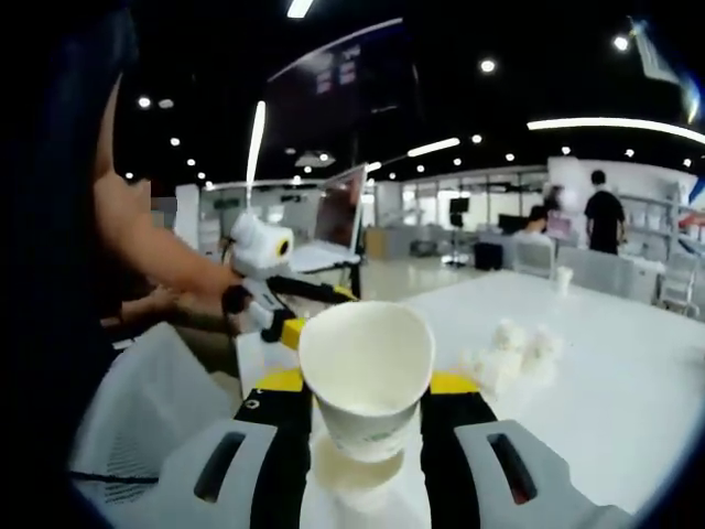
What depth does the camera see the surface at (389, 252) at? It's 5.48 m away.
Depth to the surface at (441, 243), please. Around 5.67 m.
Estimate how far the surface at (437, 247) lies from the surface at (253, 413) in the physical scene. Straight line: 6.01 m.
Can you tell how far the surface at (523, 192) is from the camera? About 4.44 m.
